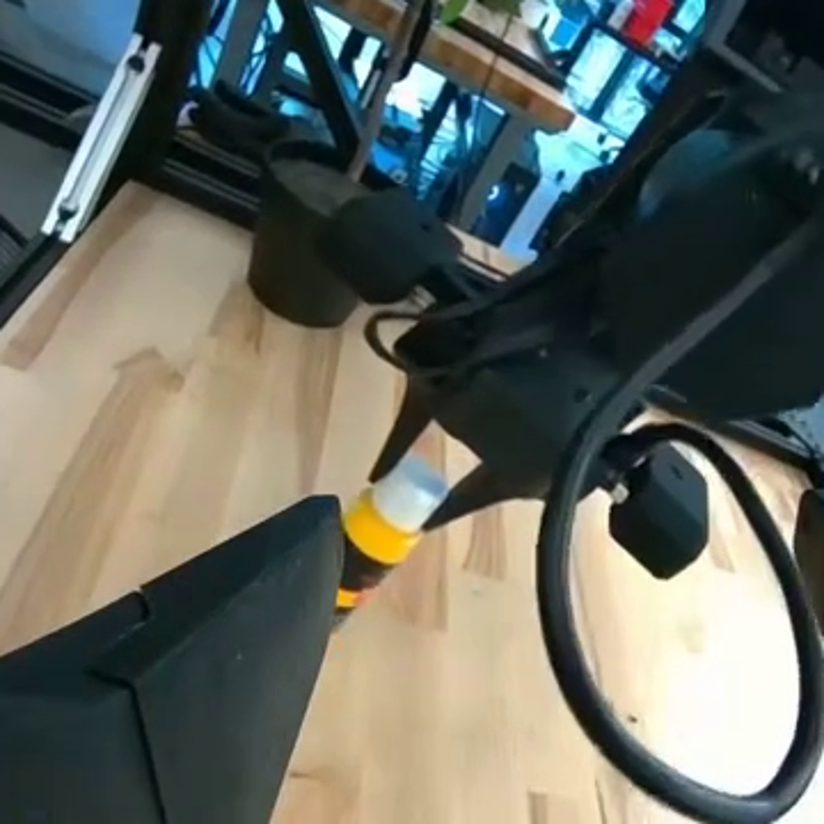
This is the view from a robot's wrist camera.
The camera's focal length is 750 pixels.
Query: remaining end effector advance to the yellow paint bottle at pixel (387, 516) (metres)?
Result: 0.185 meters along the approach axis.
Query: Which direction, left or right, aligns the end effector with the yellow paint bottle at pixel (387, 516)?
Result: Left for the yellow paint bottle at pixel (387, 516).
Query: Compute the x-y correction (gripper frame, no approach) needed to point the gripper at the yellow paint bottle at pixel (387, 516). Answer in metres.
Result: Go 0.067 meters to the left and 0.099 meters down.
